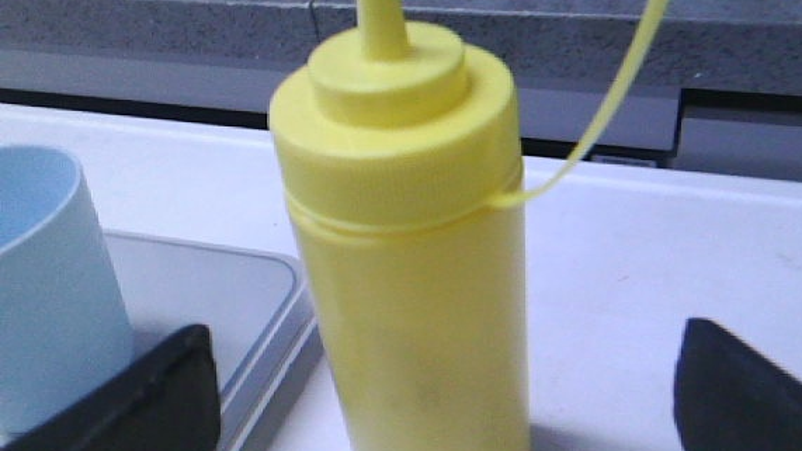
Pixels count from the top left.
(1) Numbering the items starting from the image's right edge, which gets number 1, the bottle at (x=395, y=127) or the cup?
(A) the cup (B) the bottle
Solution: B
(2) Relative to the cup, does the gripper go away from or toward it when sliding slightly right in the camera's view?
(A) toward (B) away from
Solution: B
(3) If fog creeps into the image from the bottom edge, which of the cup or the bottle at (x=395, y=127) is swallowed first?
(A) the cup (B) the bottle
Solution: A
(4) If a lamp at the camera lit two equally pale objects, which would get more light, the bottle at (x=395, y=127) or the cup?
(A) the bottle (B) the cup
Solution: A
